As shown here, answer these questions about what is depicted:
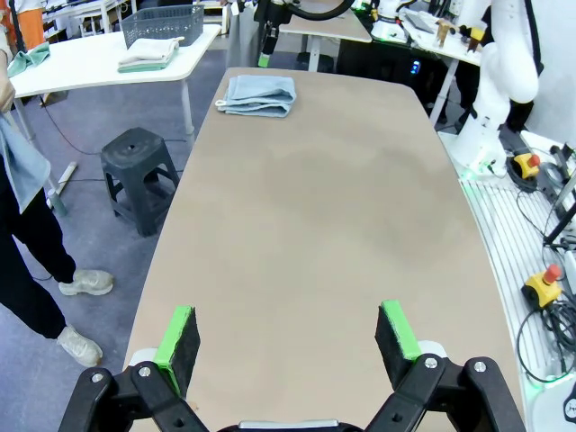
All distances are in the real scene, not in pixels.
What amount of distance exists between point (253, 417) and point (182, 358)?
31.3cm

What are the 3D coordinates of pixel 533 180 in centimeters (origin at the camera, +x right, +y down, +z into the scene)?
(85.8, -14.9, 89.8)

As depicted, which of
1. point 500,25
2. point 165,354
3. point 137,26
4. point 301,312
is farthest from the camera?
point 137,26

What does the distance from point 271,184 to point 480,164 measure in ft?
2.253

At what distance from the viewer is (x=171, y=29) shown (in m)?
1.032

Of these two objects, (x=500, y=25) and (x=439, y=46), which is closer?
(x=500, y=25)

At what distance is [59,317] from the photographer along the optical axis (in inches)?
39.28

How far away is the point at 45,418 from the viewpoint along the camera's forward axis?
0.923 meters

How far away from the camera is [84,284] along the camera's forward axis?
50.07 inches

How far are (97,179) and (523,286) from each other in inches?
85.67

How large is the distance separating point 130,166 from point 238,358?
44.80 inches

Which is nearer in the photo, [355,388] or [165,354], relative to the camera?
[165,354]

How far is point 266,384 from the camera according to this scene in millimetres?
384

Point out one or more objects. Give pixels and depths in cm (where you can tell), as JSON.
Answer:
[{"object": "dark mesh basket", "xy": [163, 22]}, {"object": "black stool", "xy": [139, 172], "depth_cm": 133.0}, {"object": "red emergency button", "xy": [548, 279], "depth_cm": 58.2}]

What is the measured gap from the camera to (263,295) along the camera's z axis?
46.6 centimetres

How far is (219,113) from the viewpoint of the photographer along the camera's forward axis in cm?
75.9

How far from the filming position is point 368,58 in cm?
187.8

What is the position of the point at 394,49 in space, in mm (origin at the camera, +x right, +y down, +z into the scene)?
(668, -1074, 1740)
